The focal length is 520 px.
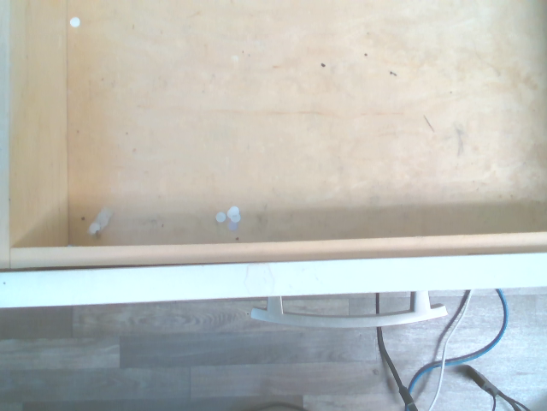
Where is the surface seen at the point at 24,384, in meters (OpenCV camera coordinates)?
(-0.556, 0.409, 1.162)

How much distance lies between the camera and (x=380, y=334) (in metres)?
1.16

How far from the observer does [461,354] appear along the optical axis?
3.818ft

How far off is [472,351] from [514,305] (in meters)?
0.14

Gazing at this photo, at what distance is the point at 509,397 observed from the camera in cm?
115.3

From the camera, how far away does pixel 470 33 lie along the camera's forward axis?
15.67 inches

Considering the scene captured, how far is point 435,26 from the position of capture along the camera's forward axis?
397 millimetres

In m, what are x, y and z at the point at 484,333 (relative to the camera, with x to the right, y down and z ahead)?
(0.467, 0.296, 1.166)

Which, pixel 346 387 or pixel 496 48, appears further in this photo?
pixel 346 387

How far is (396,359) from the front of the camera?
1.16 m

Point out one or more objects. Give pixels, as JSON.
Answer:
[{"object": "handle", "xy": [346, 315]}]

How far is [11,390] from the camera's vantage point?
1.16 meters

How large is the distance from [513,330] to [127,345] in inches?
33.85

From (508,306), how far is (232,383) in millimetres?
639

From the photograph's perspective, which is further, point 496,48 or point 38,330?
point 38,330

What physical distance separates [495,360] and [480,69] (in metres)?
0.95

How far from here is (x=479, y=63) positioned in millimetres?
397

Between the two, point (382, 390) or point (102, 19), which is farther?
point (382, 390)
